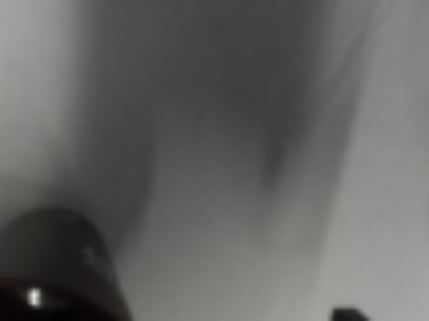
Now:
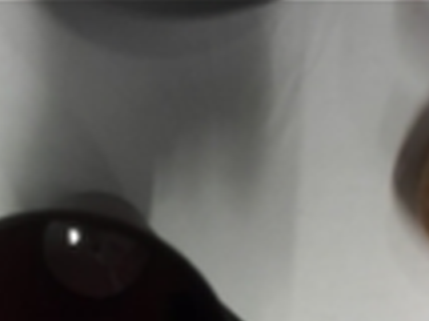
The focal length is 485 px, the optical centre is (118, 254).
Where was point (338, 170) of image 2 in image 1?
[388, 140]
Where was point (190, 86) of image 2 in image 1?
[247, 22]
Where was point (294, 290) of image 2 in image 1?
[319, 266]
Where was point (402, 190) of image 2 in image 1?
out of view
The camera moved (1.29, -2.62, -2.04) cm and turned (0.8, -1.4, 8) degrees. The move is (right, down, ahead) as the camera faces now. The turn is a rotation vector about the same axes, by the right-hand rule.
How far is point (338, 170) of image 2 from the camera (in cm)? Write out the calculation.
Same point in image 1: (388, 140)
Lens distortion: small
Without the rotation = (388, 140) rotated by (-0.8, 1.4, -8) degrees = (384, 108)
Disparity in y = 108 - 170 = -62 px
Pixels from centre = 108 - 254 = -146 px
Depth = (focal length × move down - pixels from centre × move ahead) / disparity = (485 × (-2.62) - (-146) × (-2.04)) / (-62) = (-1270.7 - 297.84) / (-62) = -1568.54 / (-62) = 25.3 cm
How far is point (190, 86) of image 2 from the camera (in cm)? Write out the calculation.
Same point in image 1: (247, 22)
Lens distortion: small
Without the rotation = (247, 22) rotated by (-0.8, 1.4, -8) degrees = (226, 12)
Disparity in y = 12 - 86 = -74 px
Pixels from centre = 12 - 254 = -242 px
Depth = (focal length × move down - pixels from centre × move ahead) / disparity = (485 × (-2.62) - (-242) × (-2.04)) / (-74) = (-1270.7 - 493.68) / (-74) = -1764.38 / (-74) = 23.8 cm
